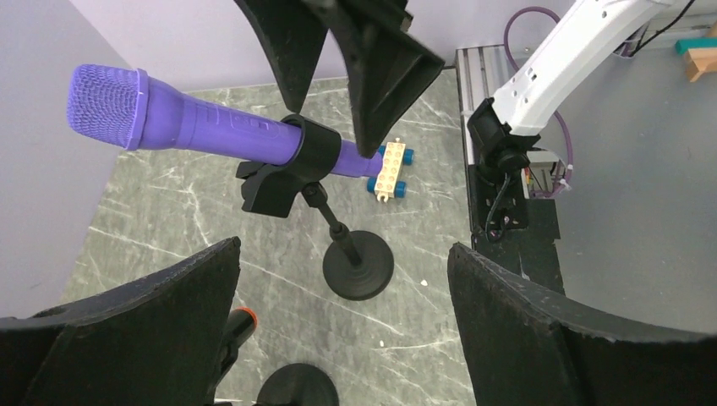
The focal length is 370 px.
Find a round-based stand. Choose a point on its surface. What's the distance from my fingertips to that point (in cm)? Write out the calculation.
Where the fingertips would meet: pixel (342, 248), depth ≈ 14.9 cm
Round-based stand: pixel (357, 282), depth ≈ 54.6 cm
Forward = object depth - fingertip depth = 54.6 - 14.9 = 39.7 cm
Right of the fingertips ≈ 0.6 cm
Down from the fingertips ≈ 9.8 cm
Distance = √(forward² + right² + down²) = √(39.7² + 0.6² + 9.8²) = 40.9 cm
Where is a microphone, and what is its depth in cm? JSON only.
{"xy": [130, 112], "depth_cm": 20.6}
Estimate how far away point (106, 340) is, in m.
0.071
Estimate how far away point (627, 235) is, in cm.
52.0
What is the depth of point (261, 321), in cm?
55.9
